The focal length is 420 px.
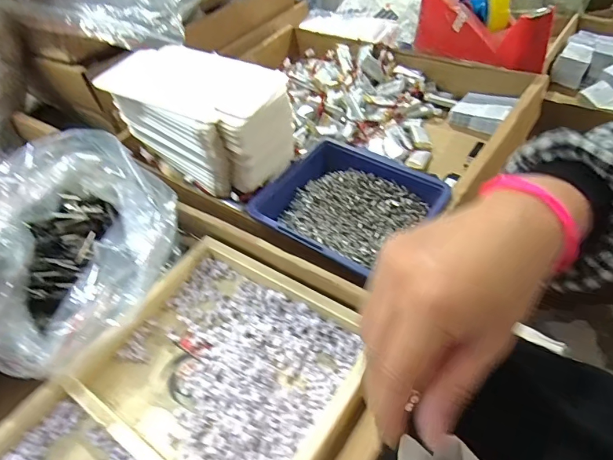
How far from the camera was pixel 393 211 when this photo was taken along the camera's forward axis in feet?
1.242

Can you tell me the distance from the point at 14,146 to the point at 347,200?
473mm

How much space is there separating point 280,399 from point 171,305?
0.437ft

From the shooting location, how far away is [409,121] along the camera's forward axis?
51.3 cm

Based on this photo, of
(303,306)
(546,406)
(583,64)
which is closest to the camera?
(303,306)

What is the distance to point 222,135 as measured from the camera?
36.1 cm

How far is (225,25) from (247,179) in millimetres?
329

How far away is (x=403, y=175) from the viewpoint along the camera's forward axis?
38.5 centimetres

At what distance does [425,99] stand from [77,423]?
49.2 centimetres

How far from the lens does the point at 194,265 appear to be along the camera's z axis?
38.9 cm

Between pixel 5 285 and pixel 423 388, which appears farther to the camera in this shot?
pixel 5 285

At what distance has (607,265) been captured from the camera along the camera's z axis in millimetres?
224

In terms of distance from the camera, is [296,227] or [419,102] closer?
[296,227]

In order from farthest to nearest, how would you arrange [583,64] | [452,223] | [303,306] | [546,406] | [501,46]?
[583,64]
[501,46]
[546,406]
[303,306]
[452,223]

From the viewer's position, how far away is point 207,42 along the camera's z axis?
59.6 centimetres

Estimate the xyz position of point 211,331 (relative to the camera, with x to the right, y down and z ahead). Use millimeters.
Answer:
(-79, 84, 349)

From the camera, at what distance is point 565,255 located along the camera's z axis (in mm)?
206

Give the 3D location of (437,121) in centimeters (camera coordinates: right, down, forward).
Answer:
(16.2, -13.5, 52.3)

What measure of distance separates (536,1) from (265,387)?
134.3 cm

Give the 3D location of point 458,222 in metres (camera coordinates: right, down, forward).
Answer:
(0.082, -0.004, 0.229)

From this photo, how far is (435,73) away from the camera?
0.552m

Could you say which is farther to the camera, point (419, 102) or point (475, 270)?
point (419, 102)

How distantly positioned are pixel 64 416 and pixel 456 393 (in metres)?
0.279
